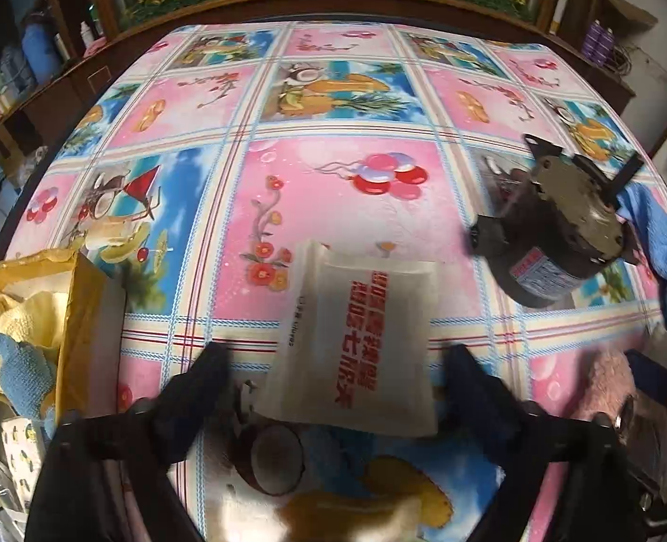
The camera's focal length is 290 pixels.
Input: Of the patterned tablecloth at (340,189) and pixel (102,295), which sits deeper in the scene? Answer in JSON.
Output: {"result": "patterned tablecloth at (340,189)"}
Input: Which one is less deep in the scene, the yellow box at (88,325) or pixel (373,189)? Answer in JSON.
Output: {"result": "yellow box at (88,325)"}
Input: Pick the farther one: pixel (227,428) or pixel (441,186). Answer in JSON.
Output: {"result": "pixel (441,186)"}
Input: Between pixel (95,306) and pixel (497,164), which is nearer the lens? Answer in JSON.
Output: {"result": "pixel (95,306)"}
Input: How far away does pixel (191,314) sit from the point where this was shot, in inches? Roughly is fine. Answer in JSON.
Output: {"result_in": 5}
